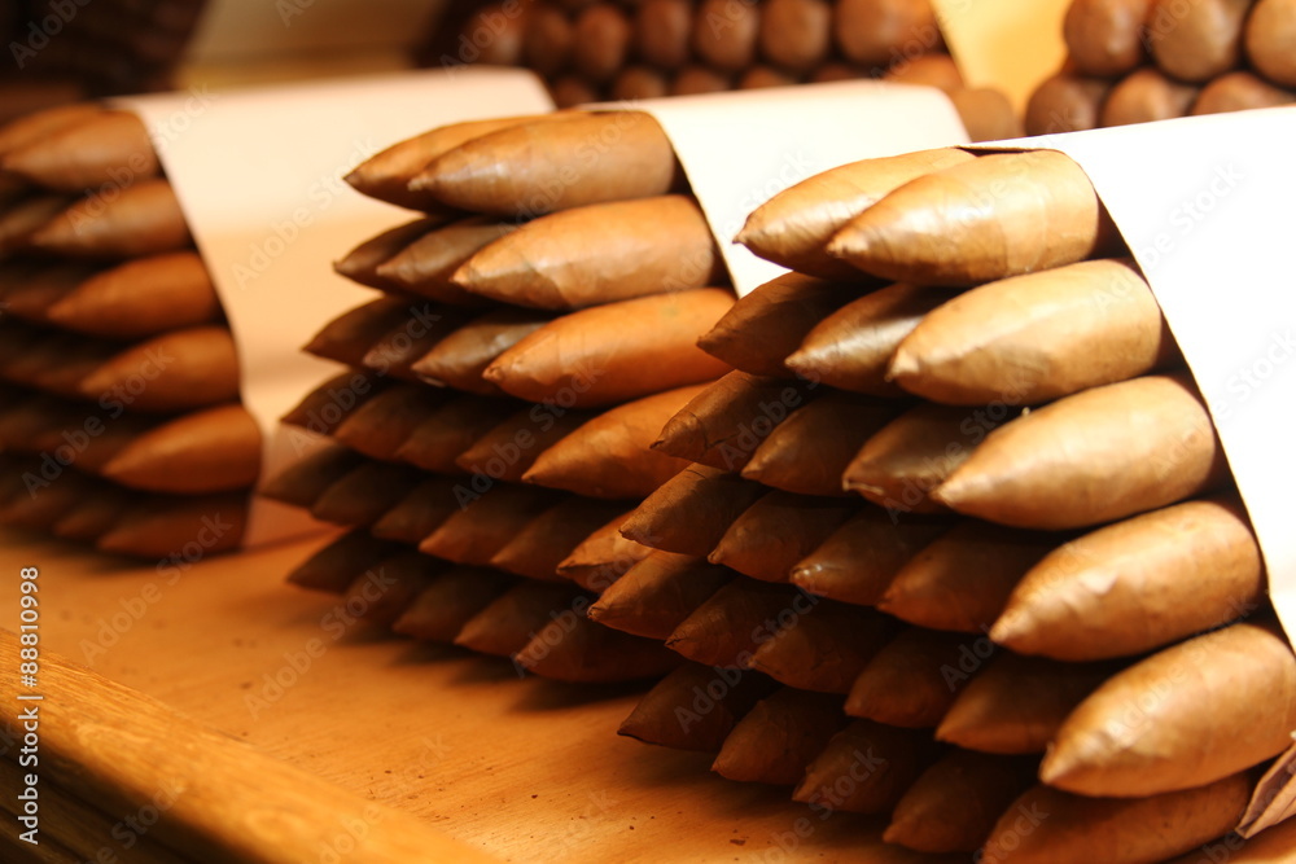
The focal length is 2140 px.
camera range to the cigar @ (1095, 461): 13 inches
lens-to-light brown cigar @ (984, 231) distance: 14 inches
